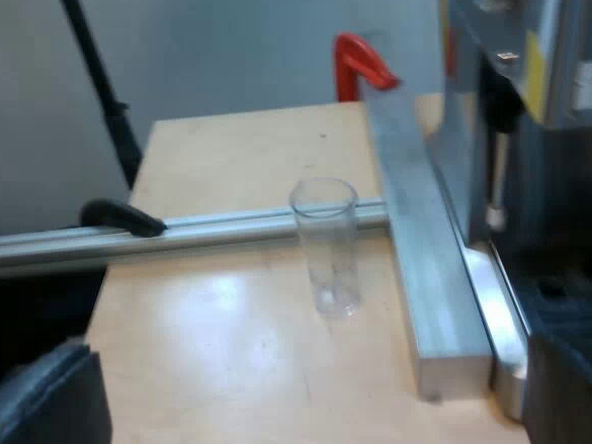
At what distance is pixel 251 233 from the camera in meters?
0.603

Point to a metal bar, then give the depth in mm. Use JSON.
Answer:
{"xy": [425, 269], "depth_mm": 495}

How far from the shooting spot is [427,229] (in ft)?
1.753

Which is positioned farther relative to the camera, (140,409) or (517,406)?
(140,409)

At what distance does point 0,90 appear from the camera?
1212 mm

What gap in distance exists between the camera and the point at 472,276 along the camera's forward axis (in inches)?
19.07

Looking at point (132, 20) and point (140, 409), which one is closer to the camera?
point (140, 409)

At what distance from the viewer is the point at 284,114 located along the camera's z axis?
2.708ft

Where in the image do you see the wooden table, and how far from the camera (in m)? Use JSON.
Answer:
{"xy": [223, 326], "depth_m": 0.544}

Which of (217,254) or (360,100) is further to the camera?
(360,100)

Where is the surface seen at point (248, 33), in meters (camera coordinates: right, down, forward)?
(-0.088, -0.347, 1.154)

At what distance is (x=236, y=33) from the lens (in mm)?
1154

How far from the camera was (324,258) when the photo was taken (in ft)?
1.612

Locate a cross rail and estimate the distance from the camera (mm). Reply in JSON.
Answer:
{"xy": [172, 235], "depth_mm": 608}

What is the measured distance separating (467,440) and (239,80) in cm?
91.5

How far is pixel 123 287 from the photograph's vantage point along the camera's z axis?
0.598 meters

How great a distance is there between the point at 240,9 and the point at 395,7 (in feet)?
0.921

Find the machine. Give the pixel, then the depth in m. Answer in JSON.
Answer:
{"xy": [535, 88], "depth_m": 0.318}

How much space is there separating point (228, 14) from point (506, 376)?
910 millimetres

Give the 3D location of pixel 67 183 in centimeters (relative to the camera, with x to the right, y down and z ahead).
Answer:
(-49.6, -8.3, 134.8)

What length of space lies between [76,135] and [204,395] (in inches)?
36.64

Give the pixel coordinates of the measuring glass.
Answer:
[326,246]
